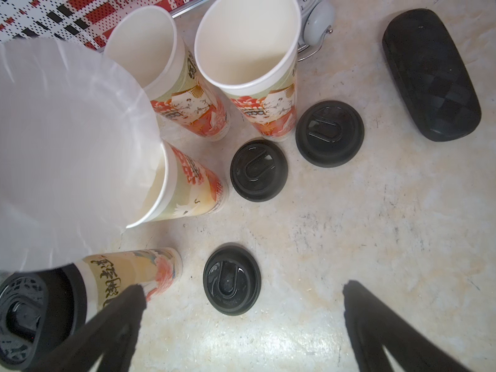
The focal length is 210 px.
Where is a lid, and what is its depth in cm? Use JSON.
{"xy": [329, 132], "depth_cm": 28.4}
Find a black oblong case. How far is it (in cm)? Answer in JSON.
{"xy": [426, 64], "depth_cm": 24.4}
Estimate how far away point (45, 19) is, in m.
0.447
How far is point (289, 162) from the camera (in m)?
0.312
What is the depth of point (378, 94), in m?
0.289
